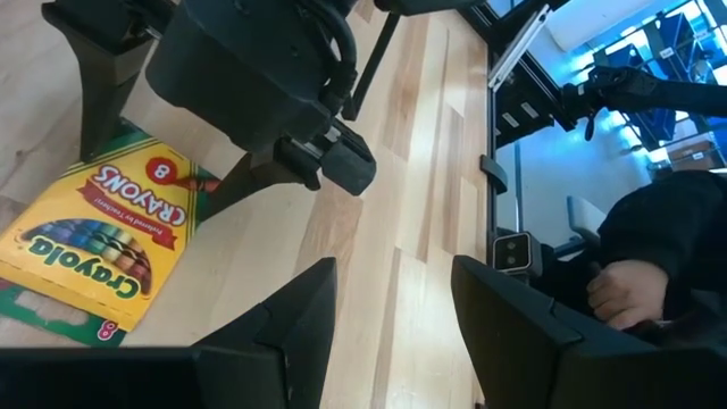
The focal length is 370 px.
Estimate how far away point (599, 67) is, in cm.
70.4
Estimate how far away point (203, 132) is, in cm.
25.3
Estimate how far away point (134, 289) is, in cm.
18.9
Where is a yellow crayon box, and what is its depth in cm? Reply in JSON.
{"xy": [94, 243], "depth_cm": 18.3}
